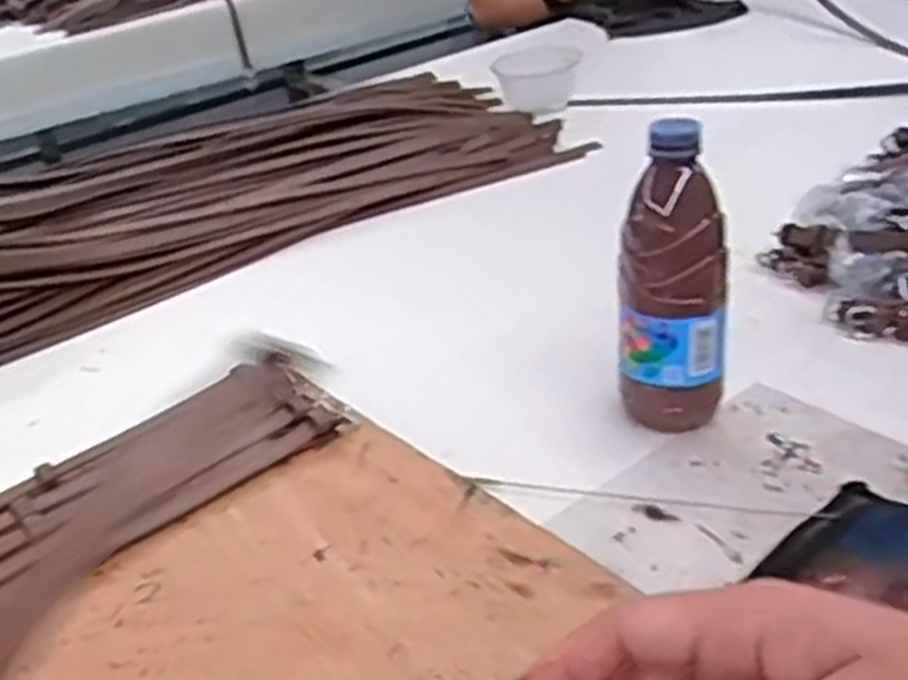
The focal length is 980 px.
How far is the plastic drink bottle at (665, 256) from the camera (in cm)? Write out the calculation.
Edge pixels: (671, 117), (671, 432)
Real size ≈ 20.0 cm
Size in the image = 432 − 117 = 315 px
Depth = focal length × real size / size in the image = 980 × 20.0 / 315 = 62.2 cm
